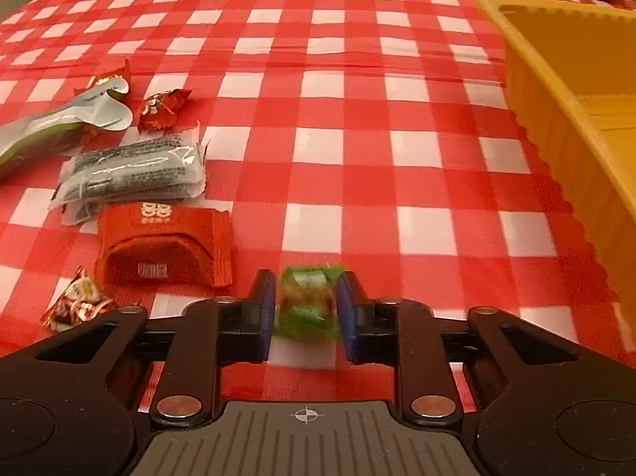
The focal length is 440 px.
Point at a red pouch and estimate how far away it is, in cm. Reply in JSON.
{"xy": [165, 246], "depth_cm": 17.5}
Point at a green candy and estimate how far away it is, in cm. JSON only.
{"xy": [308, 301], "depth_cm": 12.7}
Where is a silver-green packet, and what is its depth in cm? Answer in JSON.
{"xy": [58, 131], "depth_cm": 23.3}
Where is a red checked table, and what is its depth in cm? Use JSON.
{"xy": [336, 55], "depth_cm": 30.2}
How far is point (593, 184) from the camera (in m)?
0.168
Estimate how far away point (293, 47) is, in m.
0.313
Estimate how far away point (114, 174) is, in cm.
20.3
